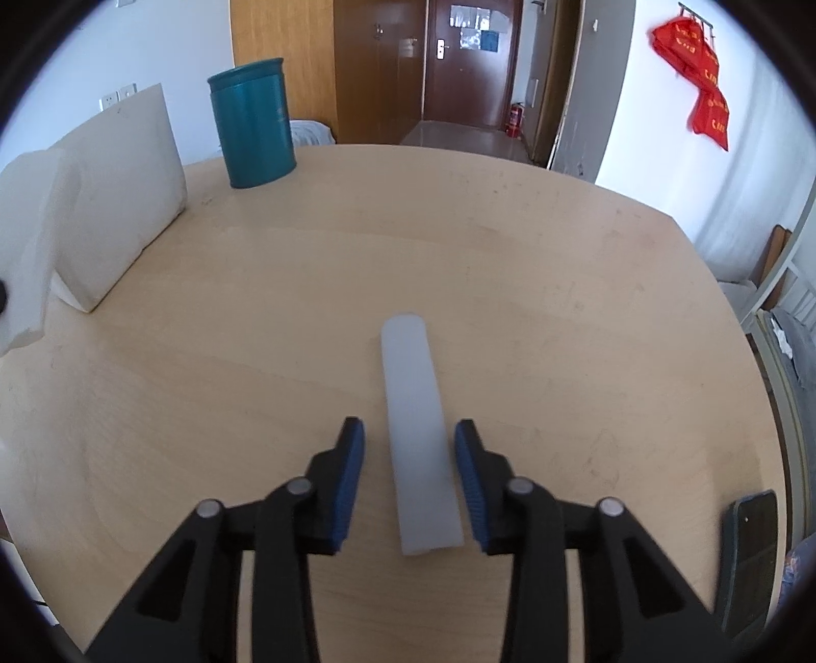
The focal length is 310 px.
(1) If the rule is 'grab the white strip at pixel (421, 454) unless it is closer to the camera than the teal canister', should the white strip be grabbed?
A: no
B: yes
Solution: A: no
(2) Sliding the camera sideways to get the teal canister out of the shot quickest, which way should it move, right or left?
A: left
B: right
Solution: B: right
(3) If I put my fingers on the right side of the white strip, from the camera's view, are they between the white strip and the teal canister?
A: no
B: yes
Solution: A: no
